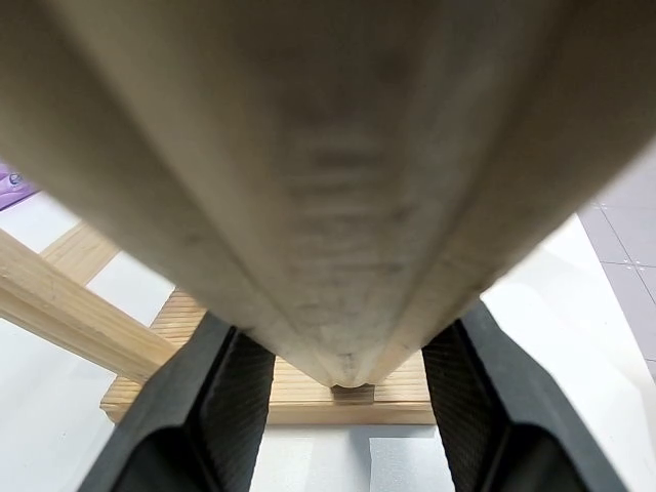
What distance separates the point at 12,375 from the camera?
Answer:
The point at 12,375 sits about 27.4 cm away.
Which object, the point at 444,23 or the point at 42,401, has more distance to the camera?
Answer:
The point at 42,401.
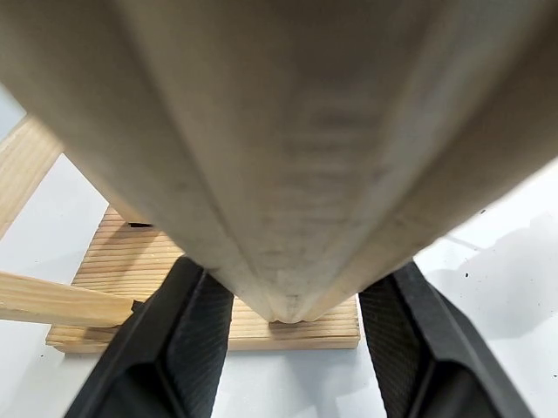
What distance separates the point at 11,170 from the camera?
Answer:
The point at 11,170 sits about 12.4 cm away.
Which object, the point at 117,304 or the point at 43,362, has more distance to the camera?
Answer:
The point at 43,362.
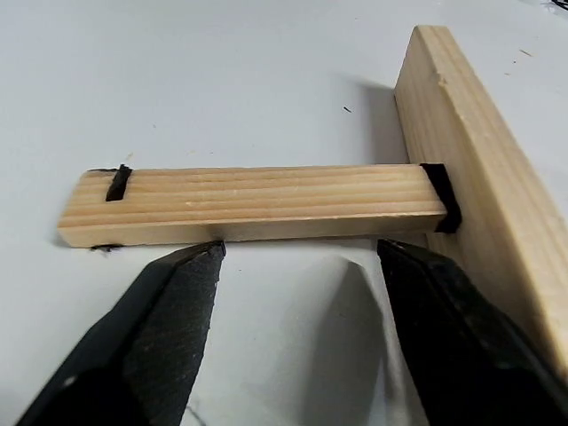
What distance separates the point at 277,325 from the camera?
Answer:
The point at 277,325 sits about 9.3 cm away.
Which object, the point at 454,255 or the point at 428,259, has more distance to the camera?
Answer:
The point at 454,255.
